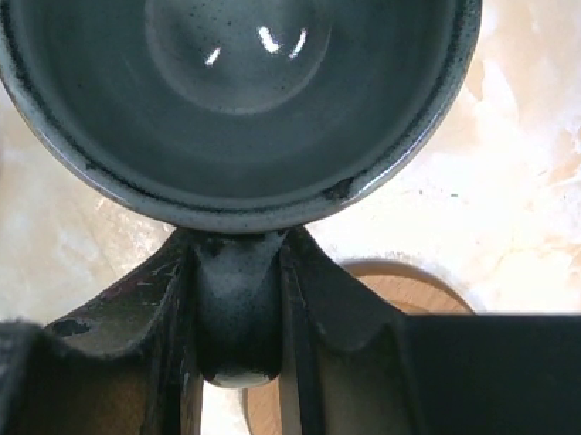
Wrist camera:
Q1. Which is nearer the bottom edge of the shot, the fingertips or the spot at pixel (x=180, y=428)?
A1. the spot at pixel (x=180, y=428)

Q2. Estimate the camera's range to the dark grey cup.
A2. approx. 13.4 centimeters

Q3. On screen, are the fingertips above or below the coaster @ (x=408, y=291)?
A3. above

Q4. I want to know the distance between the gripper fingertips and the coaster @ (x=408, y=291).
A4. approx. 7.3 centimeters

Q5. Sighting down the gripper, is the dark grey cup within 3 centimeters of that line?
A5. no

